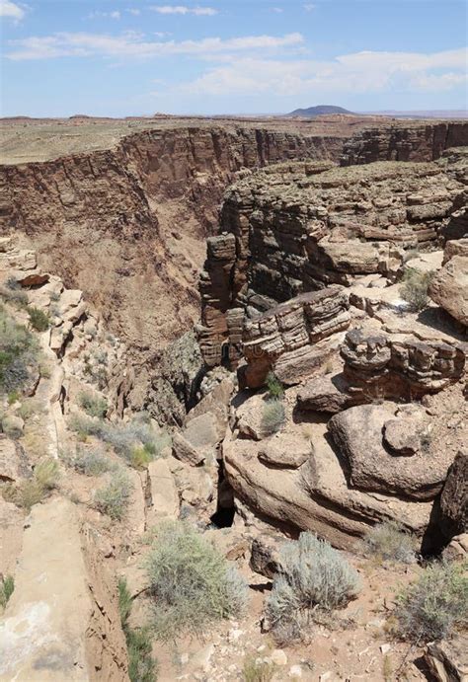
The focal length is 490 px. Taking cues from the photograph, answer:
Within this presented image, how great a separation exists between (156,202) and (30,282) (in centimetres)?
3073

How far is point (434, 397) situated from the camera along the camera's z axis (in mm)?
6609

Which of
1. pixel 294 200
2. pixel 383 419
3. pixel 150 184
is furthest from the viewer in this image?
pixel 150 184

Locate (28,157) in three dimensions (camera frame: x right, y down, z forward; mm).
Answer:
(-14220, -12685, 34000)

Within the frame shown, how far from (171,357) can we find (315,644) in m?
20.7

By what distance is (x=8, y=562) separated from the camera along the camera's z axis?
16.7 feet

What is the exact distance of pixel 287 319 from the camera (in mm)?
8516

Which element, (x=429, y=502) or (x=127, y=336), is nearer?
(x=429, y=502)

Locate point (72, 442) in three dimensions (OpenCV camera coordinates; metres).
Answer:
(-2.64, 1.66, 8.05)

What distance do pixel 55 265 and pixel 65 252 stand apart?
4.37 ft

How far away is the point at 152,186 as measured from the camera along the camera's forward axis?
42.8m

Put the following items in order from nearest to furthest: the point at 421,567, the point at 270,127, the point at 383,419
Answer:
the point at 421,567
the point at 383,419
the point at 270,127

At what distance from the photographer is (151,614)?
15.9ft

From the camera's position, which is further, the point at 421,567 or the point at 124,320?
the point at 124,320

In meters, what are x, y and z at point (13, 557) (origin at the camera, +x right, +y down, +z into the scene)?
(-2.32, 2.27, 5.17)

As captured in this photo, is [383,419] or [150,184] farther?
[150,184]

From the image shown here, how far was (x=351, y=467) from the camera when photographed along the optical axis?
6145 millimetres

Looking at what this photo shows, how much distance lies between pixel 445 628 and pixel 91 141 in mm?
40948

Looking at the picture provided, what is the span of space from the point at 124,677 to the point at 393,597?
2.47 metres

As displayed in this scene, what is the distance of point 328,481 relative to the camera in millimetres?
6375

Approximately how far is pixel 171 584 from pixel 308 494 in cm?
230

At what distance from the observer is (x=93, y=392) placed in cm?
1056

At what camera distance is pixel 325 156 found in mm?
63750
